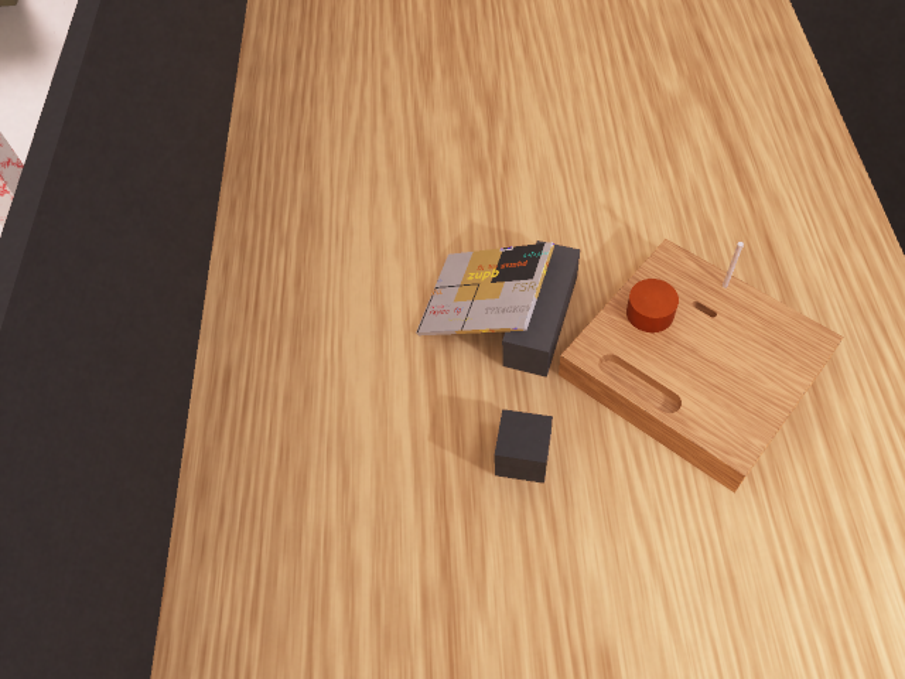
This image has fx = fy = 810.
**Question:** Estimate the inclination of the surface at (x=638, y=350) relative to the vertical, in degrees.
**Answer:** 90°

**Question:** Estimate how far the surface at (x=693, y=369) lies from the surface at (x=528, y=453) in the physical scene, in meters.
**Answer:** 0.18 m

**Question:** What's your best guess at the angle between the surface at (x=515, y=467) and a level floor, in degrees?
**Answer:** 90°

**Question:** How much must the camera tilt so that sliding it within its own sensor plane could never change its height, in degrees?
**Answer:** 33°

